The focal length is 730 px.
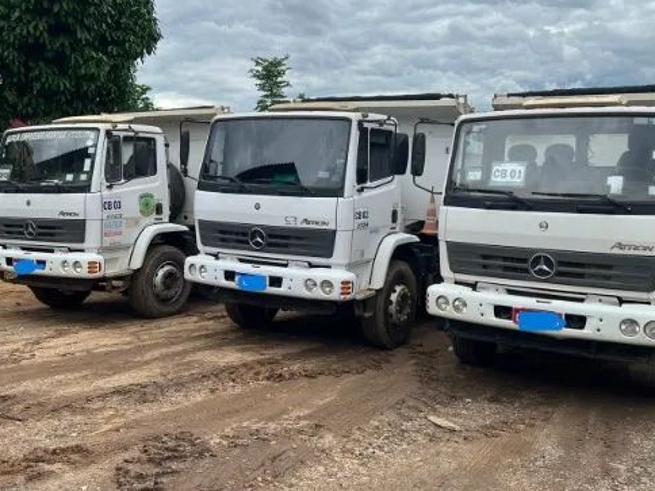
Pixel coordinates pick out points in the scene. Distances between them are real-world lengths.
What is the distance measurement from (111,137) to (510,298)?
17.0 feet

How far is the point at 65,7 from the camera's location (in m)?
12.4

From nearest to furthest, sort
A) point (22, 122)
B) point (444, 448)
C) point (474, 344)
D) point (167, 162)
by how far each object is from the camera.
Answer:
point (444, 448) < point (474, 344) < point (167, 162) < point (22, 122)

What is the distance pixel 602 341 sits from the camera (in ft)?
17.9

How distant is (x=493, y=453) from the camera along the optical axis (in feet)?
16.1

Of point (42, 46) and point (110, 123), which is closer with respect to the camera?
point (110, 123)

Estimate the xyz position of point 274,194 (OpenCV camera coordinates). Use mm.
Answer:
(-528, -511, 7285)

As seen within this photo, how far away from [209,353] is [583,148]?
4105 mm

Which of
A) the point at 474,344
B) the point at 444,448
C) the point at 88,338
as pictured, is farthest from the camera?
the point at 88,338

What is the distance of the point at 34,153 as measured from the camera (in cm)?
876

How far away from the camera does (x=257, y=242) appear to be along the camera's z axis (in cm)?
741

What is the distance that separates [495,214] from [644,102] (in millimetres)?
1945

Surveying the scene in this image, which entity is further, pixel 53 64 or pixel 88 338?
pixel 53 64

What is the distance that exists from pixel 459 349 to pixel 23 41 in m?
9.71

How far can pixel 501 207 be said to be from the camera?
5.73 m

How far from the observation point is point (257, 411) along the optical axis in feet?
18.5

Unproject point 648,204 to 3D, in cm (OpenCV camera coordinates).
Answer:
(234, -30, 526)

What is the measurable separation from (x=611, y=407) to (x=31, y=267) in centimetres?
642

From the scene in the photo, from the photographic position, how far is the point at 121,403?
5813 millimetres

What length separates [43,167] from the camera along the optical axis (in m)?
8.71

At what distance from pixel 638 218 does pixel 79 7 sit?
10662 mm

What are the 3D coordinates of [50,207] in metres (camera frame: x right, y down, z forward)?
(-3.19, -0.44, 8.55)
